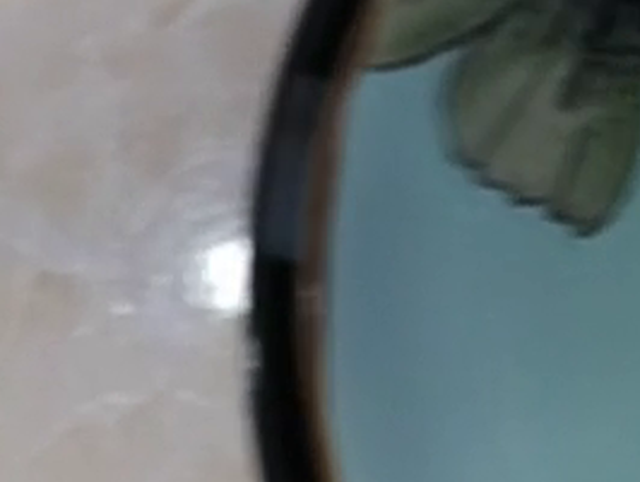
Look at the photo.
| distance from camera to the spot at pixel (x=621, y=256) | 17 centimeters |
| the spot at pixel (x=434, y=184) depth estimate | 17 centimeters |
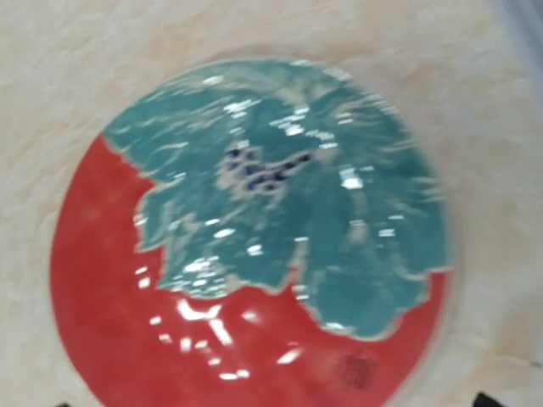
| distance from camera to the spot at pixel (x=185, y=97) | 24 centimeters |
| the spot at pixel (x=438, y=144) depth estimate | 23 centimeters |
